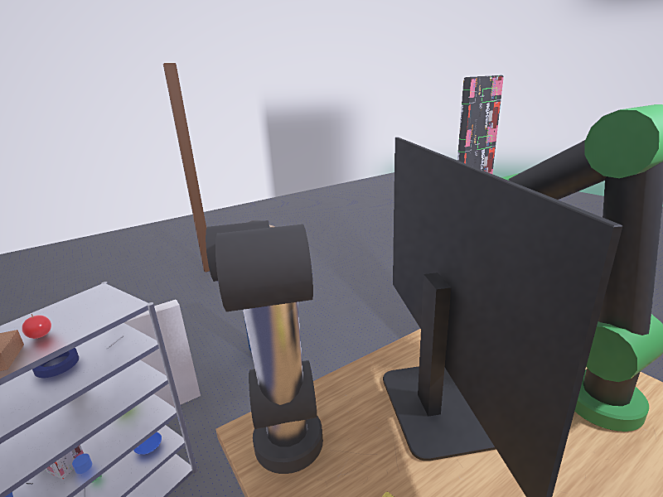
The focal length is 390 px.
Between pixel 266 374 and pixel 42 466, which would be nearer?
pixel 266 374

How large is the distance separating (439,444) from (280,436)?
0.27 m

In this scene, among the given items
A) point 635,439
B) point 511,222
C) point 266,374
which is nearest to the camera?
point 511,222

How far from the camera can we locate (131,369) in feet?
4.36

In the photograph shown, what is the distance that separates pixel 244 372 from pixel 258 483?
4.474 ft

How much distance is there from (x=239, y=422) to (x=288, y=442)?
0.479 ft

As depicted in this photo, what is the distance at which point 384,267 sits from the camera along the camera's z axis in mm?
2945

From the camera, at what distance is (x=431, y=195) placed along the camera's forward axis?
66.9 cm

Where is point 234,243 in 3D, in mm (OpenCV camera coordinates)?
(-106, -6, 428)

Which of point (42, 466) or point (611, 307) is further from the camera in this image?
point (42, 466)

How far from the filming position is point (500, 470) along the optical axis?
63.0cm

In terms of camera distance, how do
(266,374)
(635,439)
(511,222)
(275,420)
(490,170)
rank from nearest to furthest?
1. (511,222)
2. (266,374)
3. (275,420)
4. (635,439)
5. (490,170)

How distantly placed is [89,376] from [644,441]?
1287 mm

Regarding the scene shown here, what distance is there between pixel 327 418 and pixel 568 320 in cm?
51.2

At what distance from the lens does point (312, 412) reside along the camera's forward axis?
2.035 feet

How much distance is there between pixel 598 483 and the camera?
1.980 ft

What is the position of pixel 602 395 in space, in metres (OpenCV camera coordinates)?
(0.487, 0.265, 0.700)

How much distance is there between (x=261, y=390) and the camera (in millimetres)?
600

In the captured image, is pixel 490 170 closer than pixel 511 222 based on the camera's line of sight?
No

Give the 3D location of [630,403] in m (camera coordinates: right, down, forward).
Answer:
(0.536, 0.279, 0.699)

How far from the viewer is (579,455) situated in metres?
0.65

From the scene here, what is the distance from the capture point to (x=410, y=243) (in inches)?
31.68

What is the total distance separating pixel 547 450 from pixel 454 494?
0.796ft
